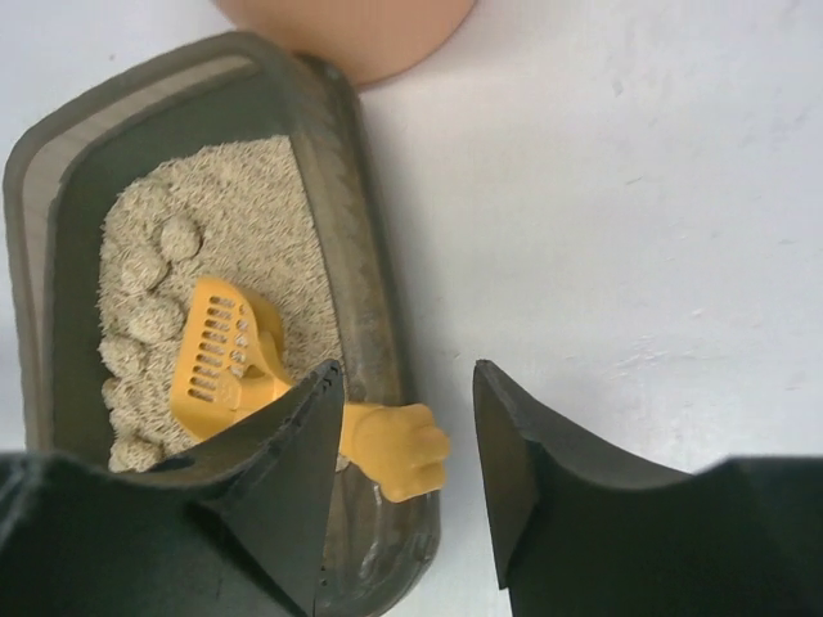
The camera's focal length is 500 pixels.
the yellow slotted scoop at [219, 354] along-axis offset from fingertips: 11.9 centimetres
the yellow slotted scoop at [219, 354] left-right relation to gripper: Left
